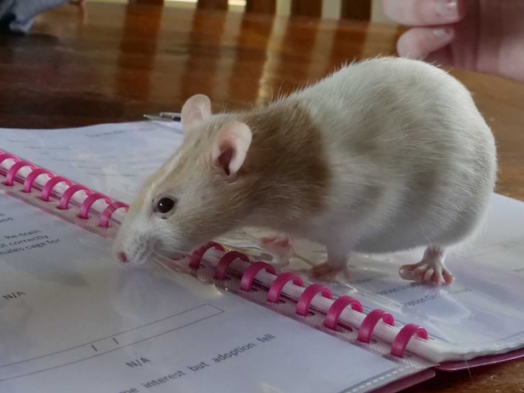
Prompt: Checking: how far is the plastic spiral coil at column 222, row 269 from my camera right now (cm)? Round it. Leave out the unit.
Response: 46

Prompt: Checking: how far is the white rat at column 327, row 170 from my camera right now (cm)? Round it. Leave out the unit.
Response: 47

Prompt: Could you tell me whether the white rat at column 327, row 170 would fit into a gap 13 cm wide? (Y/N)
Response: Y

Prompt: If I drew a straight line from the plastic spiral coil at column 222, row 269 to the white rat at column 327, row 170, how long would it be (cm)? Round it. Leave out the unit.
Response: 6

